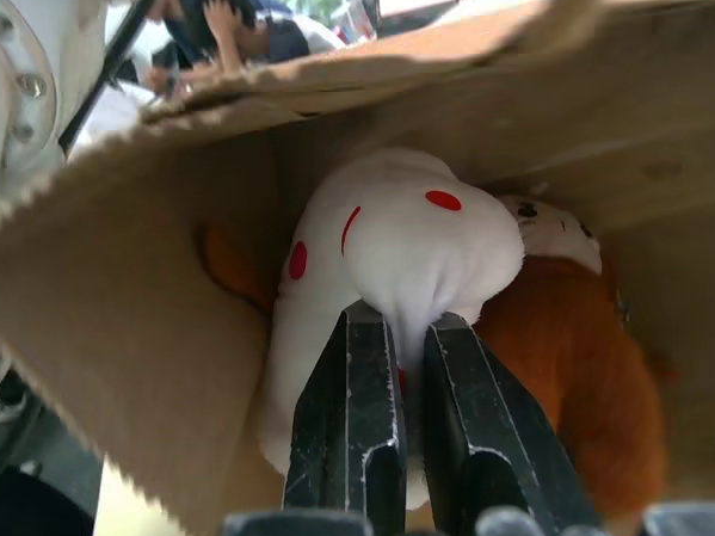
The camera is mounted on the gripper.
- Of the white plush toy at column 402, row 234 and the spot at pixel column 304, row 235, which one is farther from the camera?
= spot at pixel column 304, row 235
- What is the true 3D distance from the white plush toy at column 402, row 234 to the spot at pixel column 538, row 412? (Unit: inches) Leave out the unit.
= 1.5
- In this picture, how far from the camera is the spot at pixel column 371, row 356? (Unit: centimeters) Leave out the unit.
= 7.2
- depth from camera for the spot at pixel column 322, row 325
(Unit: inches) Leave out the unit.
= 4.2
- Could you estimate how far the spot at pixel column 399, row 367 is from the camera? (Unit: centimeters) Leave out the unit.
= 8.0
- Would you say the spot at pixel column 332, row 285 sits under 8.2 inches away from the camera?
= yes
